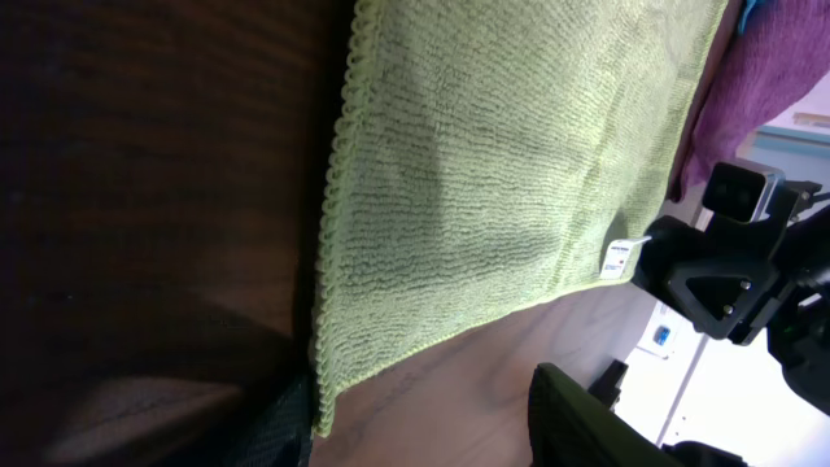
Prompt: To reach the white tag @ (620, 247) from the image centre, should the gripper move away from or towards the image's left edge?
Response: Away from

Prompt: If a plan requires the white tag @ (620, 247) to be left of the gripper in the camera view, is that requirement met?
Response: No

